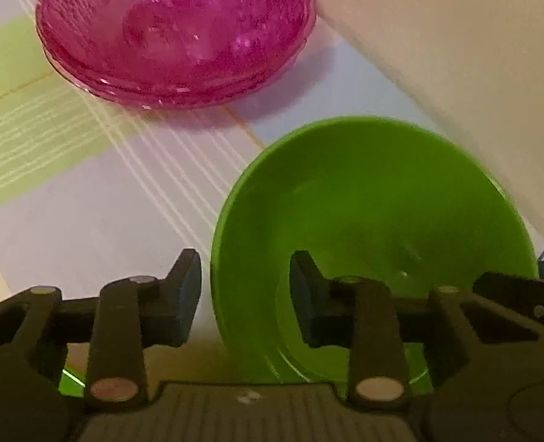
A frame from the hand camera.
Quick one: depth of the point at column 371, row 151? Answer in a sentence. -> The depth of the point at column 371, row 151 is 0.212 meters.
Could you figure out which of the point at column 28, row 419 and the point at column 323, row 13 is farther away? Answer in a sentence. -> For the point at column 28, row 419 versus the point at column 323, row 13, the deeper object is the point at column 323, row 13.
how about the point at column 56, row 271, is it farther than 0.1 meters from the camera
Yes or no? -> Yes.
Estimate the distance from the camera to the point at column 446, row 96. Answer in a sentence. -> The range from the camera to the point at column 446, row 96 is 0.297 meters.
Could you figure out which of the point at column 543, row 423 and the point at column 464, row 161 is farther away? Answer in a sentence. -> Of the point at column 543, row 423 and the point at column 464, row 161, the more distant from the viewpoint is the point at column 464, row 161.
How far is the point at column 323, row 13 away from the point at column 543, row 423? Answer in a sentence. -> Measured in 3D, the distance from the point at column 323, row 13 to the point at column 543, row 423 is 0.349 meters.
